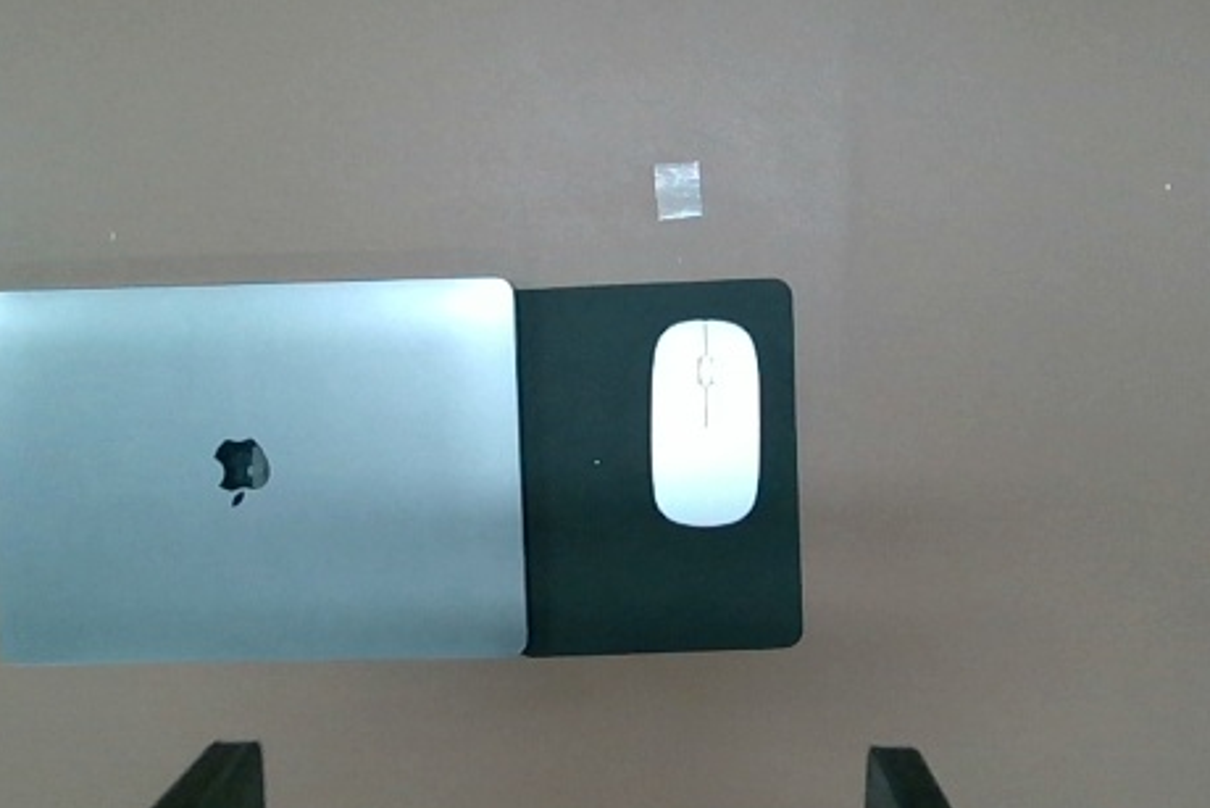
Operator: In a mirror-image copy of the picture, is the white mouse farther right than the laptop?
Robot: no
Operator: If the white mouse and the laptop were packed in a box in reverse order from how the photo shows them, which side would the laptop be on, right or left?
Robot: right
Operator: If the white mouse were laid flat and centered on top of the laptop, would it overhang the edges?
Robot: no
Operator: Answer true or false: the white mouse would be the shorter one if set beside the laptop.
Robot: true
